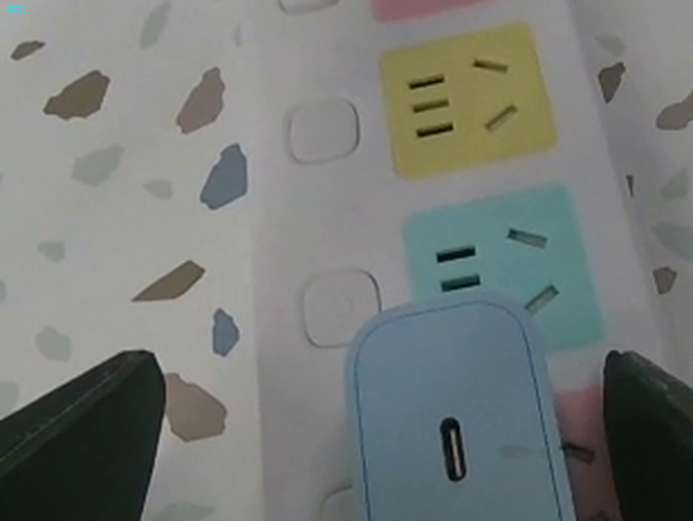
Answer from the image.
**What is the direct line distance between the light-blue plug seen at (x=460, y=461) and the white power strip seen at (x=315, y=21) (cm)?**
12.4

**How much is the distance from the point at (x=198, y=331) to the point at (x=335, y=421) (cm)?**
6.0

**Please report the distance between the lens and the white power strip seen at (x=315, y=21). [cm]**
20.3

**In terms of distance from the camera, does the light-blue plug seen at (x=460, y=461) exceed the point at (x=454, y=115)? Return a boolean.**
False

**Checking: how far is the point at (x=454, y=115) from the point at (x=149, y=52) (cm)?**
10.9

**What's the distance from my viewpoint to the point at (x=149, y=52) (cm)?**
25.3

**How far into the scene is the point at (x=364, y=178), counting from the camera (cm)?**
18.3

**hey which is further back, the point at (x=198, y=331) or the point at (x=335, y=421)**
point at (x=198, y=331)

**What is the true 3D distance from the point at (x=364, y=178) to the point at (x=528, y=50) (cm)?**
4.5

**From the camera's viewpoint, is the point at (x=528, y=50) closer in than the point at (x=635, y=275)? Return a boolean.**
False

